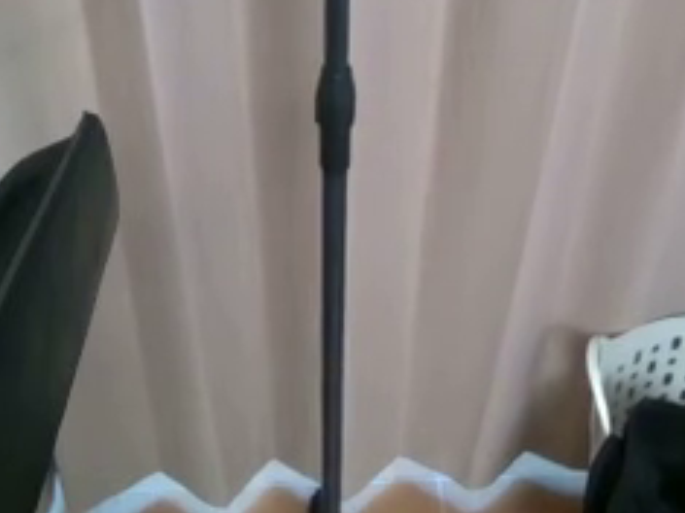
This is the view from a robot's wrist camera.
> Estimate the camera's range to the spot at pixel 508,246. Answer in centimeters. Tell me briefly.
The spot at pixel 508,246 has a depth from the camera of 115.0 centimeters.
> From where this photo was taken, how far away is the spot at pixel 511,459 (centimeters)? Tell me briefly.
The spot at pixel 511,459 sits 147.8 centimeters from the camera.
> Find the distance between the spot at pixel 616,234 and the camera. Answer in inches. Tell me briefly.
Seen from the camera, the spot at pixel 616,234 lies at a depth of 46.6 inches.
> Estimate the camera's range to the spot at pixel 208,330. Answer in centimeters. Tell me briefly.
The range from the camera to the spot at pixel 208,330 is 120.6 centimeters.
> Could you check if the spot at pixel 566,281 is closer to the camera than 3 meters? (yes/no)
yes
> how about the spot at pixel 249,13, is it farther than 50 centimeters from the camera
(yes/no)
yes
